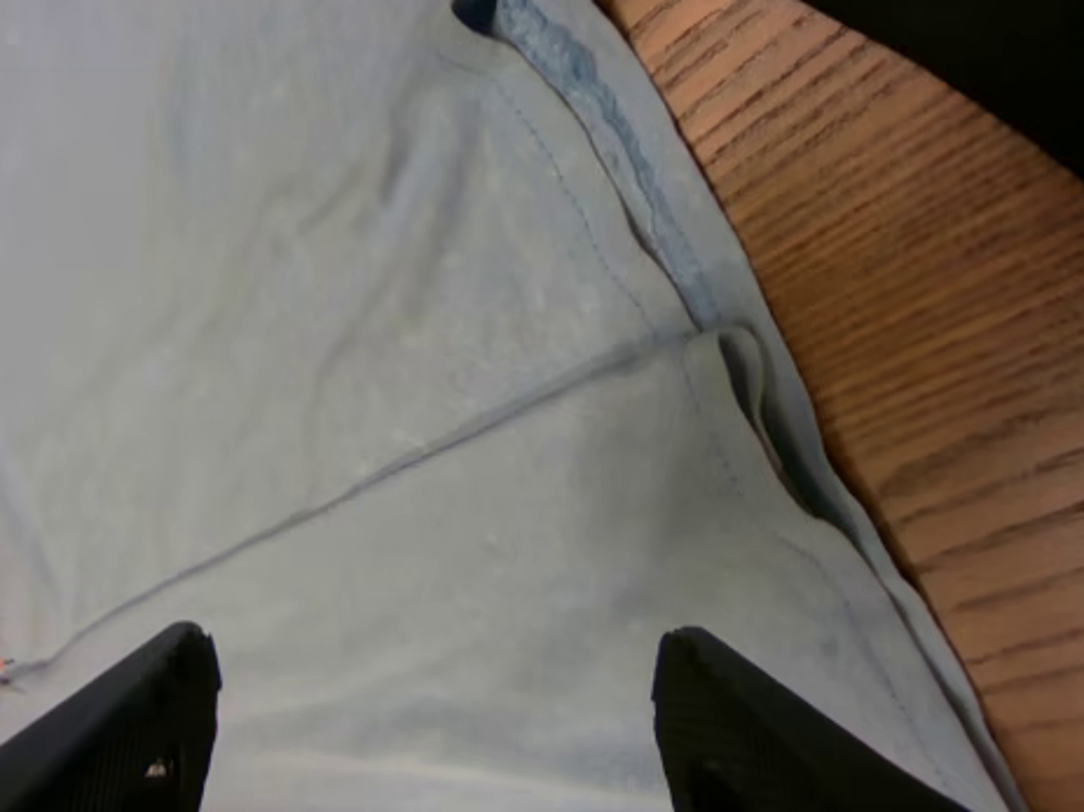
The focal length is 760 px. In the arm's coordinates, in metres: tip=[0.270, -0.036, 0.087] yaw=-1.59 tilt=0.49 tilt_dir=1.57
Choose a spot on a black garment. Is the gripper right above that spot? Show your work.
Black garment: at (1057, 43)
Spot straight below the gripper: (636, 381)
Error right in the image ≈ 0.058 m
Error up in the image ≈ 0.071 m
Image right, in the arm's axes = (cos(yaw), sin(yaw)) = (cos(-1.59), sin(-1.59)) = (-0.019, -1.000)
Image up, in the arm's axes = (-sin(yaw), cos(yaw)) = (1.000, -0.019)
Move = error right * image right + error up * image up = 0.058 * (-0.019, -1.000) + 0.071 * (1.000, -0.019) = (0.070, -0.059) m
Goal = tip + move = (0.270, -0.036) + (0.070, -0.059) = (0.340, -0.095) m
Length of the move = sqrt(0.070^2 + (-0.059)^2) = 0.092 m
Lined up (within 0.02 m)? 0.092 >= 0.02, so no
